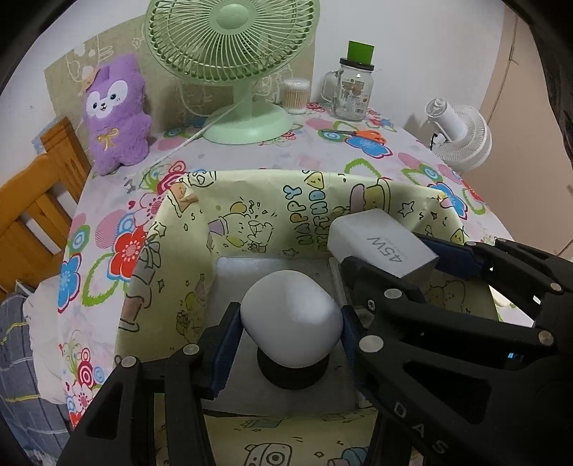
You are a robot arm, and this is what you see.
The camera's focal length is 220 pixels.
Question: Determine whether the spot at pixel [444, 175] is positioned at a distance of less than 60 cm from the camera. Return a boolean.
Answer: True

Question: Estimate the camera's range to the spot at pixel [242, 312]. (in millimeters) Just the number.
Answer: 106

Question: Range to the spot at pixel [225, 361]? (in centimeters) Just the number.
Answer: 8

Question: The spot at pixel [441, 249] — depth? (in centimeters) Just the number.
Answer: 11

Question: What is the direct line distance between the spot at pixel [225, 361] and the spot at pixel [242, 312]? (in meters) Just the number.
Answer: 0.03

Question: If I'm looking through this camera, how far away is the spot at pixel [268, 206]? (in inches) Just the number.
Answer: 6

